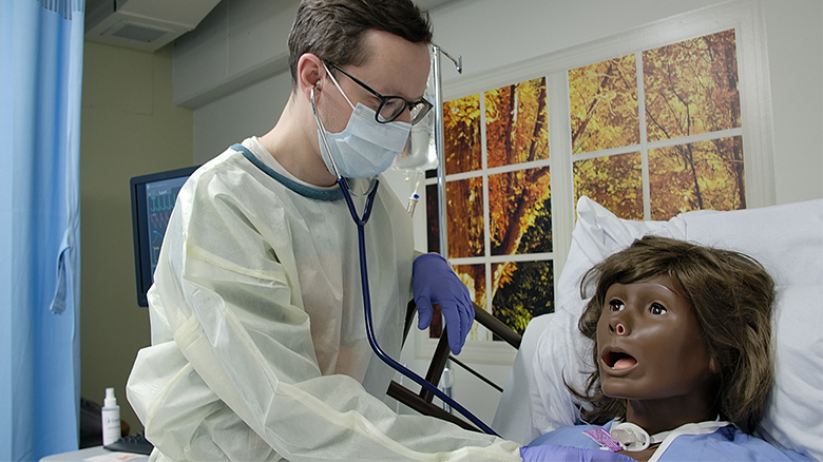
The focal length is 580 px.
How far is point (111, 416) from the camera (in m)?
1.87
